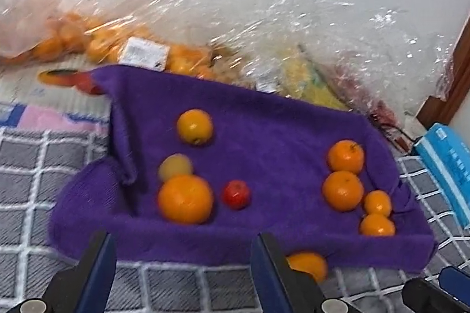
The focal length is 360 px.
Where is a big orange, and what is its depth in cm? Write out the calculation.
Location: (184, 198)
Edges: (157, 199), (213, 199)
Span in the image = 213 - 157 = 56 px
Physical span: about 4.1 cm
Depth = focal length * physical span / span in the image = 360 * 4.1 / 56 = 26.4 cm
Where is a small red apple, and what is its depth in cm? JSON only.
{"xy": [235, 196], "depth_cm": 29.0}
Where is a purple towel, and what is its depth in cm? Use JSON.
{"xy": [271, 141], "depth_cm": 38.9}
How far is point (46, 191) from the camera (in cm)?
25.4
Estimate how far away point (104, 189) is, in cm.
23.3
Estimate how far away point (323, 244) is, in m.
0.26
